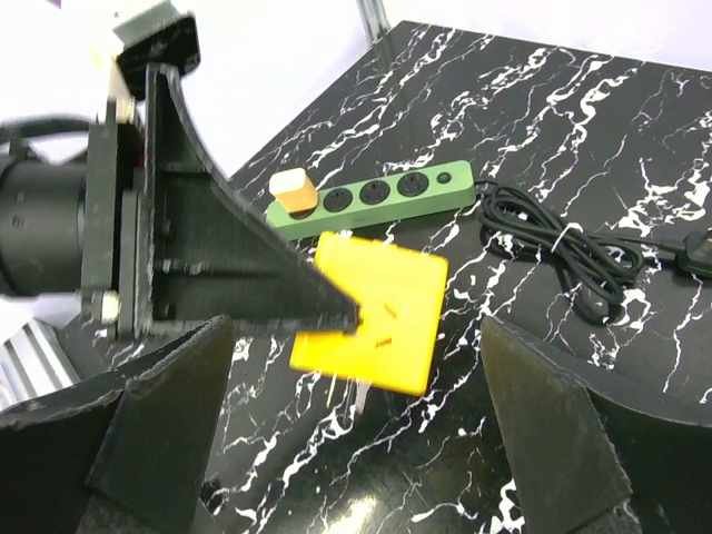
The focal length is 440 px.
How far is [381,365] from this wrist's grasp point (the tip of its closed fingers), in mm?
39

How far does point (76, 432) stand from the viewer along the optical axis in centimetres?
6.9

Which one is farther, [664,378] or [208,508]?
[208,508]

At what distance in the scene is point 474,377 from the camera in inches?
15.24

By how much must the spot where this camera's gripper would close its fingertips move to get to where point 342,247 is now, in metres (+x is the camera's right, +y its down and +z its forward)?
(-0.006, -0.030, 0.038)

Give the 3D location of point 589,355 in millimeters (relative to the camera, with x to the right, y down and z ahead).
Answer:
(195, 71, 369)

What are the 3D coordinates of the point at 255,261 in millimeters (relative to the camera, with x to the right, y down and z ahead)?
(-41, -4, 169)

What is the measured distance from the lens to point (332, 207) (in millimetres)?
509

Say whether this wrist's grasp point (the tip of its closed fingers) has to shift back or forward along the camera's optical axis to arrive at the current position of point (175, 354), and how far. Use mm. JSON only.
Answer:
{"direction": "back", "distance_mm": 41}

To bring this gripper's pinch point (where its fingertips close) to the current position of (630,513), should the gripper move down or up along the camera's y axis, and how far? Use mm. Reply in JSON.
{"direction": "down", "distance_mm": 19}

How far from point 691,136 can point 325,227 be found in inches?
16.14

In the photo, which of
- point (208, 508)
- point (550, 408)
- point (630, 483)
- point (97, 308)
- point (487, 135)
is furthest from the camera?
point (487, 135)

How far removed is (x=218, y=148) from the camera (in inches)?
26.62

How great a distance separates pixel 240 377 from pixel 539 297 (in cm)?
31.0

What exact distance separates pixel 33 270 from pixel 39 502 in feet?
0.444

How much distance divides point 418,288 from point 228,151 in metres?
0.579

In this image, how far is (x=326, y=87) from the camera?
720 mm

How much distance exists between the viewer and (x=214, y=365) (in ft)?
0.429

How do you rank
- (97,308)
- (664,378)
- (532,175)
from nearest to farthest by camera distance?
(97,308)
(664,378)
(532,175)

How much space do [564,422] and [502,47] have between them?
2.211 feet

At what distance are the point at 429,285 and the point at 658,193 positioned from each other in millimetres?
375

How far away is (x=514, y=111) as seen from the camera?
55.3 centimetres

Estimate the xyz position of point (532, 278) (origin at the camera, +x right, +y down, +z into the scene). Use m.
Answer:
(0.167, 0.007, 0.422)

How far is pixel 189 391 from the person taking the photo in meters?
0.113

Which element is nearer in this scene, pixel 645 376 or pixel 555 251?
pixel 645 376

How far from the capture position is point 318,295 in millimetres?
176

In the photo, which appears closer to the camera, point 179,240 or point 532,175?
point 179,240
